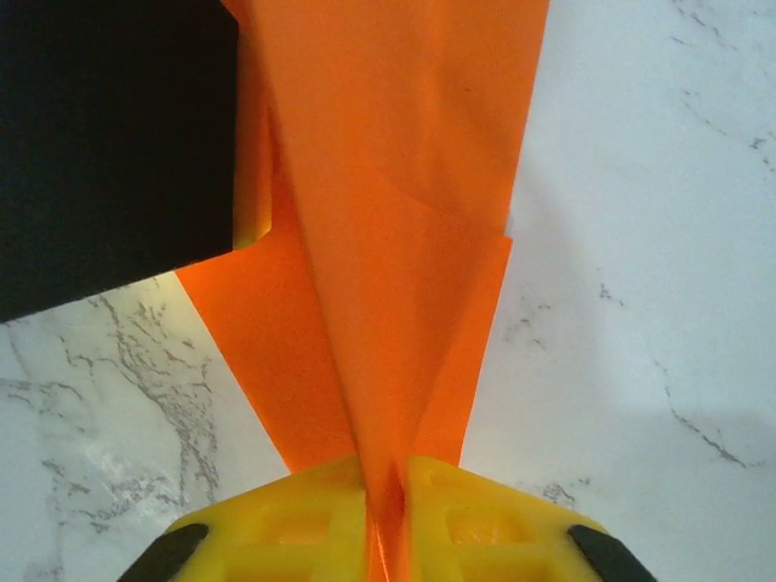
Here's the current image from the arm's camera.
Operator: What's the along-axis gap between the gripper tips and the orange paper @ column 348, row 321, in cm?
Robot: 2.2 cm more.
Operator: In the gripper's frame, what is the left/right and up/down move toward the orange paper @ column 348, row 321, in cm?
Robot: It's 0.9 cm left and 2.3 cm up in the gripper's frame.
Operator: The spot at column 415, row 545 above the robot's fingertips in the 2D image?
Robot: No.
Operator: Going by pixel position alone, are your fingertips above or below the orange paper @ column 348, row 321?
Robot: In the photo, the fingertips are below the orange paper @ column 348, row 321.
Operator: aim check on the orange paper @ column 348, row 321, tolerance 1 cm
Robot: no
